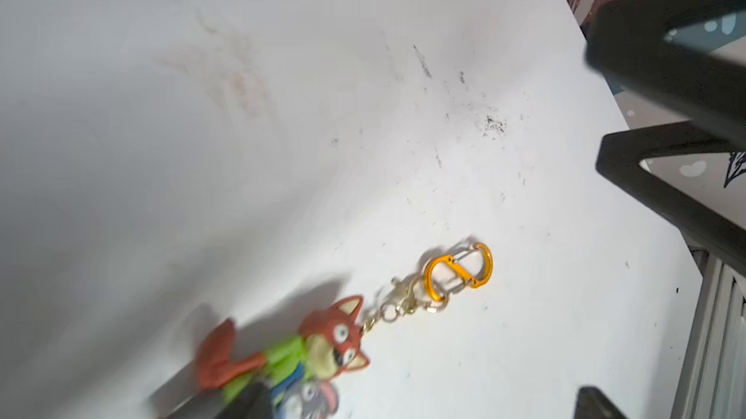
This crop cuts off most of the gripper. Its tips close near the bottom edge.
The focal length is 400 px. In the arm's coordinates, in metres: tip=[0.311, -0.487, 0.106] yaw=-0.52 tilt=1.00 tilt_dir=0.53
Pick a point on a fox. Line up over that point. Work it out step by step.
Fox: pixel (320, 350)
Where the gripper would land: (302, 375)
Error right in the image ~ 0.005 m
Error up in the image ~ 0.007 m
Image right, in the arm's axes = (cos(yaw), sin(yaw)) = (cos(-0.52), sin(-0.52)) = (0.868, -0.497)
Image up, in the arm's axes = (-sin(yaw), cos(yaw)) = (0.497, 0.868)
Move = error right * image right + error up * image up = 0.005 * (0.868, -0.497) + 0.007 * (0.497, 0.868) = (0.008, 0.004) m
Goal = tip + move = (0.311, -0.487) + (0.008, 0.004) = (0.319, -0.483) m
Distance to move = sqrt(0.008**2 + 0.004**2) = 0.009 m
Already lined up (within 0.02 m)? 0.009 < 0.02, so yes
